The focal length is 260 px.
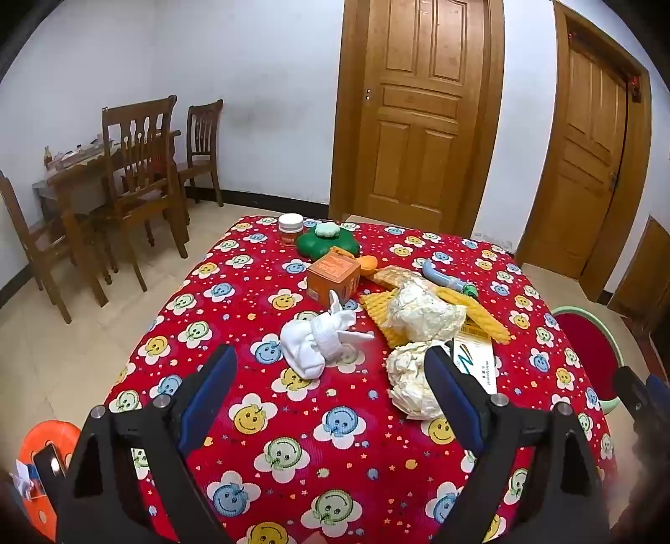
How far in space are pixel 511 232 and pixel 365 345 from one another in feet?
5.29

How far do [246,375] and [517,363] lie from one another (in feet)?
0.97

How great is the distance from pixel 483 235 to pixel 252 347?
1.64 meters

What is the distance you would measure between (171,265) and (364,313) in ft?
4.67

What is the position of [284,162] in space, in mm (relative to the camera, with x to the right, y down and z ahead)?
(-341, -819, 1689)

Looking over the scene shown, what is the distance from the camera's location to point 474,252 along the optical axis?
1.455 ft

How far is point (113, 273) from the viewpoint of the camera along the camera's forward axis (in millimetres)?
1201

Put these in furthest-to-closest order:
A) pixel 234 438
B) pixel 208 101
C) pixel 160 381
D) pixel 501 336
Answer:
1. pixel 208 101
2. pixel 501 336
3. pixel 160 381
4. pixel 234 438

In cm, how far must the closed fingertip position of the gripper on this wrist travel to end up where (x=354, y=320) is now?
11.5

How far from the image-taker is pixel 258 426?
0.18 metres

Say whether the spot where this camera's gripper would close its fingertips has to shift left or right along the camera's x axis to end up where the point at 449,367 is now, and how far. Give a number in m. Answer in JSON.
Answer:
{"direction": "right", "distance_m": 0.045}

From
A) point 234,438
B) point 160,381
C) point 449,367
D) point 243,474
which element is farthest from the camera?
point 160,381

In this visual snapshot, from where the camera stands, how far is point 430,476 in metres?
0.14

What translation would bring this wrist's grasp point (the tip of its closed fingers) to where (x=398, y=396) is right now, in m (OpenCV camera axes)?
(0.052, 0.058, 0.050)

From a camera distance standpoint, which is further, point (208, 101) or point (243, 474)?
point (208, 101)

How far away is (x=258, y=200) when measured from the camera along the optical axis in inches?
76.09

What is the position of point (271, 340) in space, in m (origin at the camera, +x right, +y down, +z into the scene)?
(-0.062, 0.065, 0.253)

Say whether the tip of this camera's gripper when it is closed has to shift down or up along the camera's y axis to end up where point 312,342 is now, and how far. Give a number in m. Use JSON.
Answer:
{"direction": "down", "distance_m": 0.021}

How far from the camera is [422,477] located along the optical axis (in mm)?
141

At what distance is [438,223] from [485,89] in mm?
1021

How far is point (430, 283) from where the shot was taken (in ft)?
1.02

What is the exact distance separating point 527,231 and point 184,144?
2776 mm

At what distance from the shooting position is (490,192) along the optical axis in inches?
50.59

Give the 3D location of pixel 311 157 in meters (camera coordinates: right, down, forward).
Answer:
(-0.142, -0.808, 1.603)

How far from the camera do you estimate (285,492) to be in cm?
13.3

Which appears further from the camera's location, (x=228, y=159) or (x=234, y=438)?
(x=228, y=159)

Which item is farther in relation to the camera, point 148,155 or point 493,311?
point 148,155
